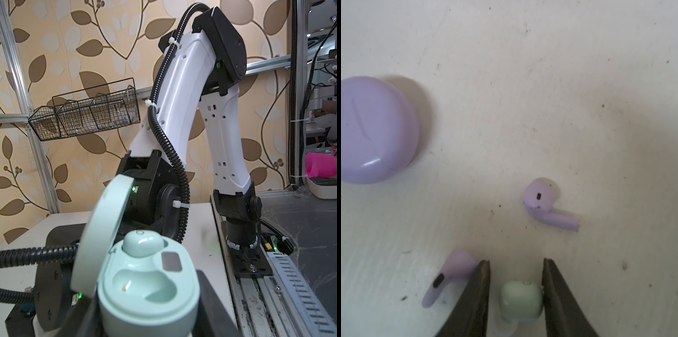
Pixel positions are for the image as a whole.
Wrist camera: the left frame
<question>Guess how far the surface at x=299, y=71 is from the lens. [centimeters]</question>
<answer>64.9cm</answer>
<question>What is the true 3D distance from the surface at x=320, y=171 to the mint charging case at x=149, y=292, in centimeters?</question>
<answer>83.9cm</answer>
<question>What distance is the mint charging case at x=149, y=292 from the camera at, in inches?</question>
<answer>2.6in</answer>
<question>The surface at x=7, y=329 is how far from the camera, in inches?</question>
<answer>7.4in</answer>
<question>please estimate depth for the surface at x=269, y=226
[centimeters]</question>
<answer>54.0cm</answer>
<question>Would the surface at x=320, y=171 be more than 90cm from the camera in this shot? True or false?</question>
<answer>false</answer>
